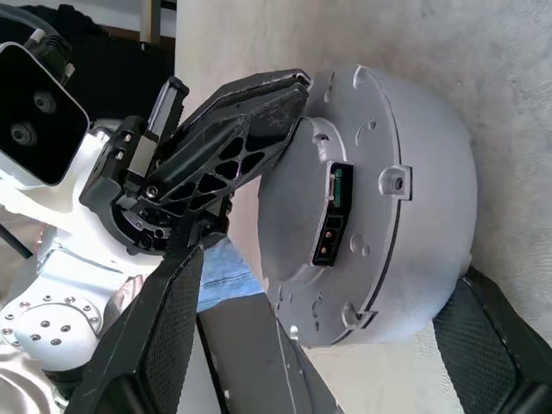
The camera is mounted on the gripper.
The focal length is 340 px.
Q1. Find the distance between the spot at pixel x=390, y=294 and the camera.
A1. approx. 0.07m

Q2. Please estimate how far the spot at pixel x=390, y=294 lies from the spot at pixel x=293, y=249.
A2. approx. 0.04m

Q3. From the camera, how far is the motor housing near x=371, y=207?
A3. approx. 0.08m

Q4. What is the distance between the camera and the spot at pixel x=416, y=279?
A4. approx. 0.08m

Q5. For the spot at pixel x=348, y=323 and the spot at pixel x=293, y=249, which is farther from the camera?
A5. the spot at pixel x=293, y=249

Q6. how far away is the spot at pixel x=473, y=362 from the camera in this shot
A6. approx. 0.07m

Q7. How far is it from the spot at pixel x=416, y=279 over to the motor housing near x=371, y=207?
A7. approx. 0.02m

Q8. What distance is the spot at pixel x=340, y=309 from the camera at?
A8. approx. 0.08m

